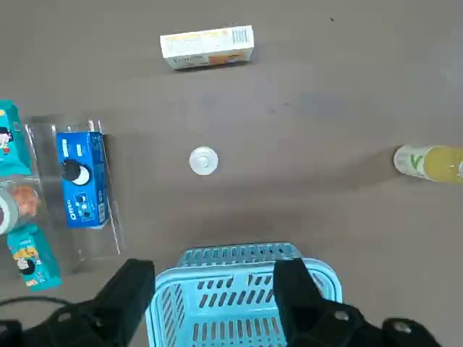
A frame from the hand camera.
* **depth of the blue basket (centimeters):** 63.8
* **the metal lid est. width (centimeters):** 6.2
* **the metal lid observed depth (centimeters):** 58.2
